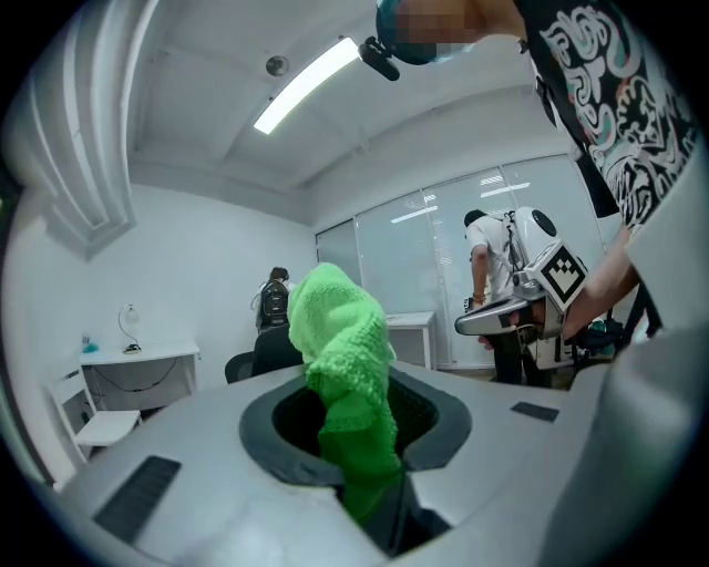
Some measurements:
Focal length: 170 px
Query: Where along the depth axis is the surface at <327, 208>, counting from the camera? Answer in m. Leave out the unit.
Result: 3.03
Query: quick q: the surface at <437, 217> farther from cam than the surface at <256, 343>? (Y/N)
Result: Y
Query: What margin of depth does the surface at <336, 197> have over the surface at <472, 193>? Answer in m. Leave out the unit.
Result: 1.17
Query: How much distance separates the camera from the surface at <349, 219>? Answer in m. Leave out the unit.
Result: 2.79
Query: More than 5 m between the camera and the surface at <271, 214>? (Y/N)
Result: N
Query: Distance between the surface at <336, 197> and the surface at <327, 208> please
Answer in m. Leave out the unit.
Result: 0.27
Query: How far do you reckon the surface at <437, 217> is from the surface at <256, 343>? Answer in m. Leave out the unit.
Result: 2.32
